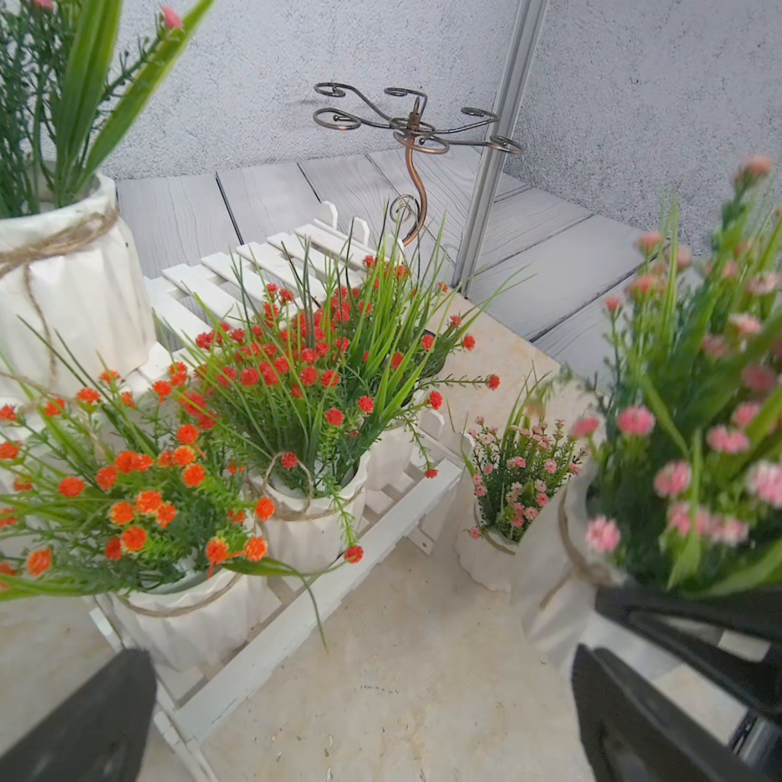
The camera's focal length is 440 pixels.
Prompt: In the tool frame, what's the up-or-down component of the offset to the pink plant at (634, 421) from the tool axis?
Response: The pink plant at (634, 421) is 0.011 metres up.

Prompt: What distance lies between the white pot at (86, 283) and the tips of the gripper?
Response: 0.186 metres away.

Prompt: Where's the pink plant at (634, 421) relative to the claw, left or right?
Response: Right.

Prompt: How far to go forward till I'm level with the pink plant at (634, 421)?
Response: About 0.080 metres.

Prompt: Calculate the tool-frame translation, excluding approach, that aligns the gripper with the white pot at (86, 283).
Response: It's 0.118 metres left and 0.047 metres up in the gripper's frame.

